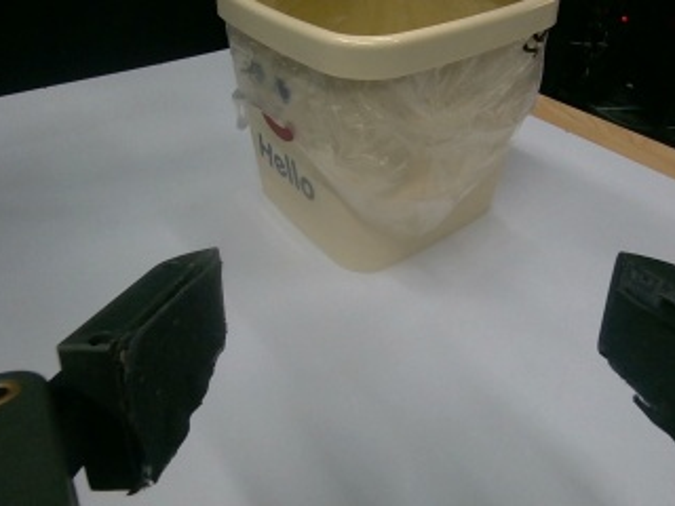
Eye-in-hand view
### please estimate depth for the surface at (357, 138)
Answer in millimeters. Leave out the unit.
227

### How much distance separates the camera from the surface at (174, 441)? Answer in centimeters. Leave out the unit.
7.8

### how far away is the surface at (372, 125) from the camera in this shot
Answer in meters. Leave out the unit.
0.223

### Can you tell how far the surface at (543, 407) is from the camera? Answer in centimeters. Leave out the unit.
22.3

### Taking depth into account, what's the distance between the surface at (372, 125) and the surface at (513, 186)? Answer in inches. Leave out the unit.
7.5

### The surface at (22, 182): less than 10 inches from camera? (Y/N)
N

